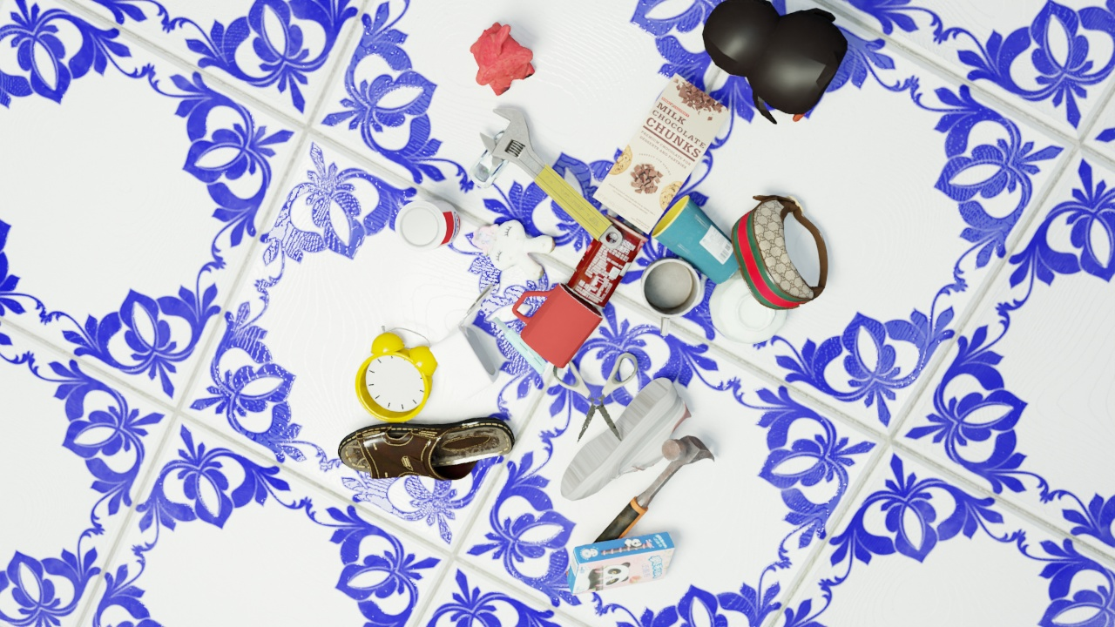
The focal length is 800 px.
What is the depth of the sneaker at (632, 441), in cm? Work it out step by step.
Edges: (568, 500), (679, 393)
Real span across the line of sight ≈ 23.1 cm
Apparent span = √((679 - 568)² + (500 - 393)²) = 154 px
Distance = focal length × real span / apparent span = 800 × 23.1 / 154 = 120.0 cm
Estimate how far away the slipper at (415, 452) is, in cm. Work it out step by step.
Edges: (339, 456), (513, 445)
Real span across the line of sight ≈ 26.4 cm
Apparent span = √((513 - 339)² + (456 - 445)²) = 174 px
Distance = focal length × real span / apparent span = 800 × 26.4 / 174 = 121.4 cm
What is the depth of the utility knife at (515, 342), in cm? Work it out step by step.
Edges: (493, 317), (544, 372)
Real span across the line of sight ≈ 11.1 cm
Apparent span = √((544 - 493)² + (372 - 317)²) = 75 px
Distance = focal length × real span / apparent span = 800 × 11.1 / 75 = 118.4 cm
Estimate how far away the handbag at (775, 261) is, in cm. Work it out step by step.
Edges: (778, 195), (778, 309)
Real span across the line of sight ≈ 16.3 cm
Apparent span = 309 - 195 = 114 px
Distance = focal length × real span / apparent span = 800 × 16.3 / 114 = 114.4 cm
